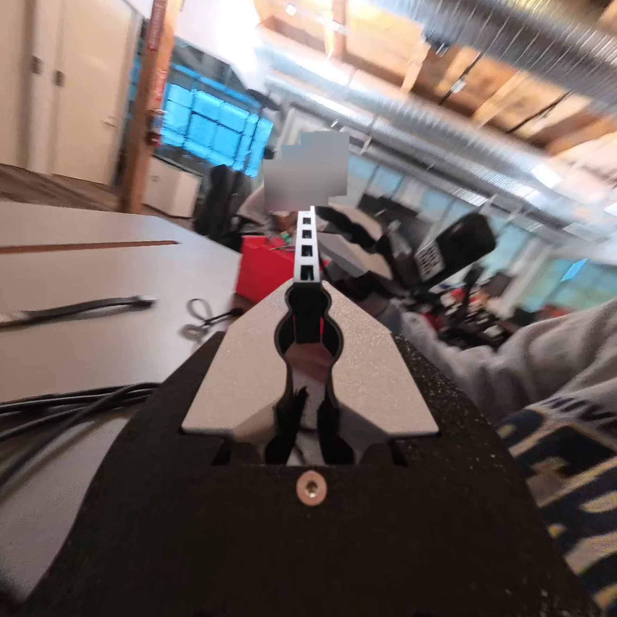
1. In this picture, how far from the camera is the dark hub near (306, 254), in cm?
14.0 cm
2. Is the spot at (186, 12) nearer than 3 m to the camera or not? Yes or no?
no
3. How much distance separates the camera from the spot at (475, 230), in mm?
248 mm
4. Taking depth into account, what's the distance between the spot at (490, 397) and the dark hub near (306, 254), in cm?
33.1 cm
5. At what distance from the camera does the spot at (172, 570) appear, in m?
0.040 m
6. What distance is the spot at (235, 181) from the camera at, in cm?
175.2 cm
